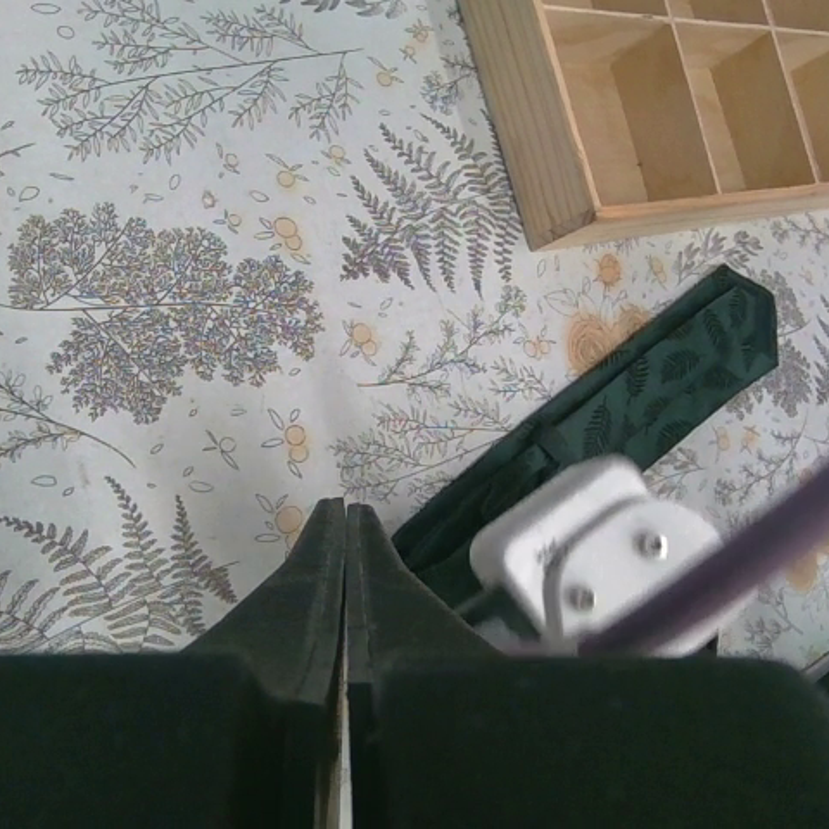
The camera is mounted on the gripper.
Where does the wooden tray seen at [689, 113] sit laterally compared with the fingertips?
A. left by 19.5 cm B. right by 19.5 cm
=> B.
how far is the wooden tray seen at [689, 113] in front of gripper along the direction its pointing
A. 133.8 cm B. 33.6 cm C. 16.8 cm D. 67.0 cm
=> B.
